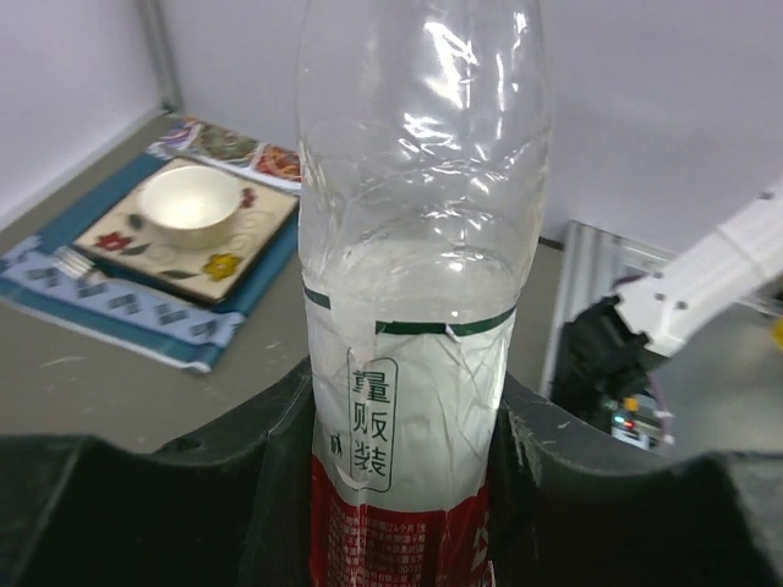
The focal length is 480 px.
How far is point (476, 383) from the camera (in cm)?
8.5
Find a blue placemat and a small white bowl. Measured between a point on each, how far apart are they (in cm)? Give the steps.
Blue placemat: at (184, 335), depth ~ 54.3 cm
Small white bowl: at (191, 202), depth ~ 60.4 cm
Offset in the image plane ~ 16.5 cm
Depth offset = 60.4 - 54.3 = 6.1 cm
Total distance = sqrt(offset in the image plane**2 + depth offset**2) = sqrt(16.5**2 + 6.1**2) = 17.6 cm
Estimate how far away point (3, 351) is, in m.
0.502
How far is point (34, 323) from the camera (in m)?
0.528
